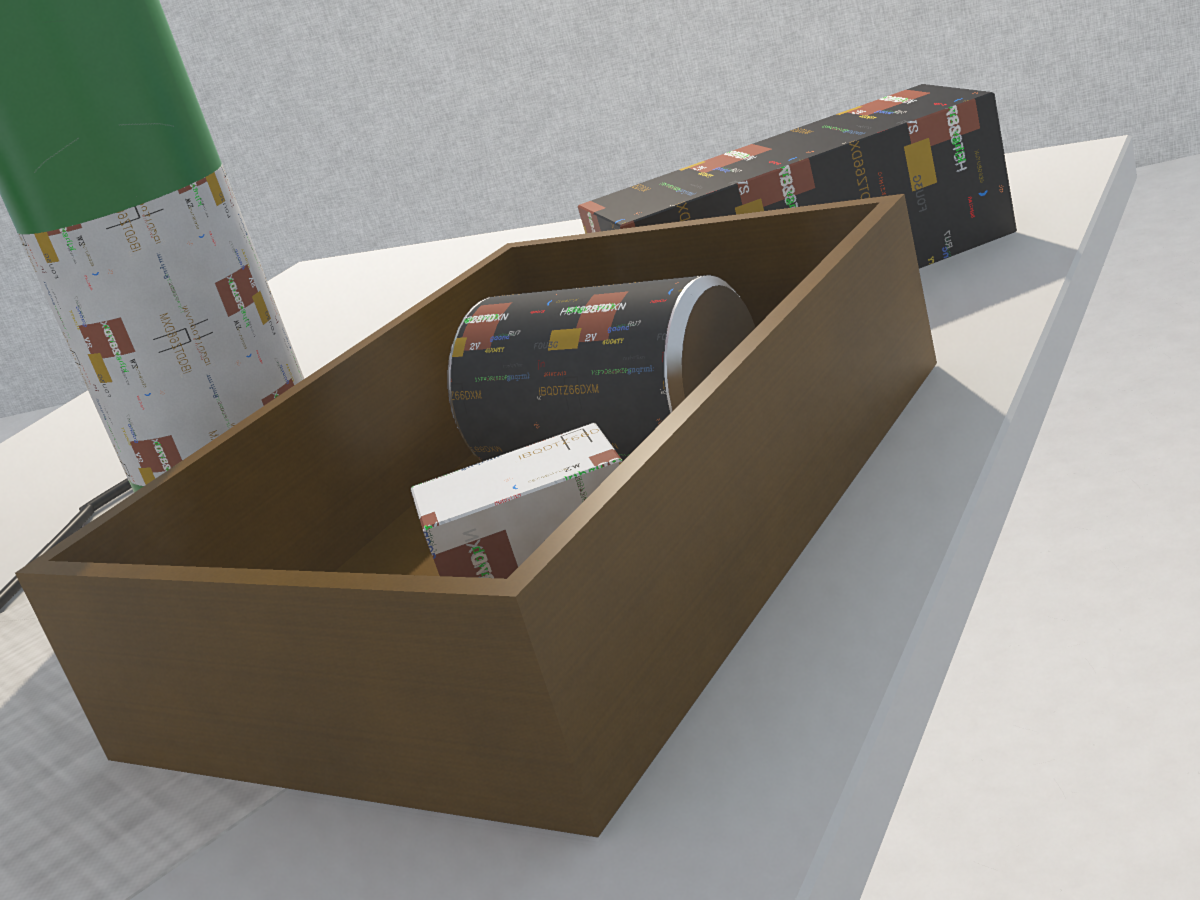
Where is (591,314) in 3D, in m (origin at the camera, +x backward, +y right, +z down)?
(-0.538, -0.003, -0.052)

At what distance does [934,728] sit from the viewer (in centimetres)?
186.4

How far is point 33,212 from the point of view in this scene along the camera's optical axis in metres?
0.55

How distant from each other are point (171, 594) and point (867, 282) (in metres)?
0.28

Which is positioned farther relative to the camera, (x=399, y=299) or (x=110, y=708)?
(x=399, y=299)

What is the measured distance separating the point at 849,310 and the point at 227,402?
26.0 cm

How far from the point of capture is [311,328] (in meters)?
0.94

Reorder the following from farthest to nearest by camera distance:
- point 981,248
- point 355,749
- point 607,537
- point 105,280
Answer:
point 981,248 > point 105,280 > point 355,749 > point 607,537

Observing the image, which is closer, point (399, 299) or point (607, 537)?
point (607, 537)

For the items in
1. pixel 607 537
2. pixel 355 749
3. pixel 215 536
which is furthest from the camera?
pixel 215 536

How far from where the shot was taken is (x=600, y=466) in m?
0.44

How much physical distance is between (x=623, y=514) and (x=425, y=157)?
151.81 inches

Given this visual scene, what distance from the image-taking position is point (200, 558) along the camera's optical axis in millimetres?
504

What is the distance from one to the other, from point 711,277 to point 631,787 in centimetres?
22.5

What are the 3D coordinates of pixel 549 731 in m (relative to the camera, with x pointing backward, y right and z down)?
(-0.359, -0.013, 0.072)

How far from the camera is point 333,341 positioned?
2.927 ft

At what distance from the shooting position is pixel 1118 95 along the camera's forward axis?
373.7cm

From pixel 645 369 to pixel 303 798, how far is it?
19.4 cm

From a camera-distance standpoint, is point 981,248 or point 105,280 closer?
point 105,280

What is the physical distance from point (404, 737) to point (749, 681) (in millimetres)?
103

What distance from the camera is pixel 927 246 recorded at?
708 mm

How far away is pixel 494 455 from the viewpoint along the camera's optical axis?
57.5 centimetres

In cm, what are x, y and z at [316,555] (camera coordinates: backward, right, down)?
(-55.3, -11.2, 4.2)
